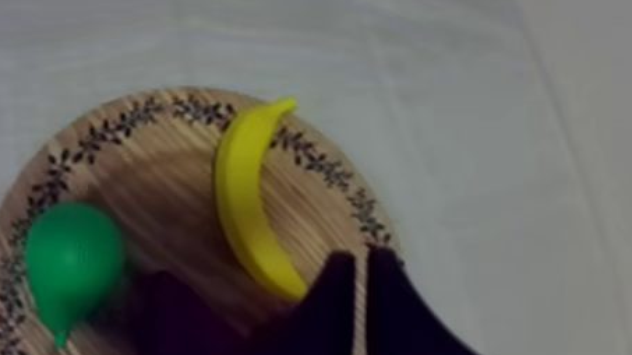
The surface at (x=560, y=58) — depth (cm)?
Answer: The distance from the camera to the surface at (x=560, y=58) is 52.3 centimetres.
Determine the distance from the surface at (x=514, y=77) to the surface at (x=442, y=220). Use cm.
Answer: The direct distance between the surface at (x=514, y=77) and the surface at (x=442, y=220) works out to 17.8 centimetres.
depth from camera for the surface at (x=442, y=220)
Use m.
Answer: Measured from the camera, the surface at (x=442, y=220) is 0.438 metres away.
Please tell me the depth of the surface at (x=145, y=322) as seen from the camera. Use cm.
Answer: The surface at (x=145, y=322) lies at roughly 33.8 centimetres from the camera.
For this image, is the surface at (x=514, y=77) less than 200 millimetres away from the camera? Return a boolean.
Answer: False
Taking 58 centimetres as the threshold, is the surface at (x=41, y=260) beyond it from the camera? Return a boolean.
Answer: False
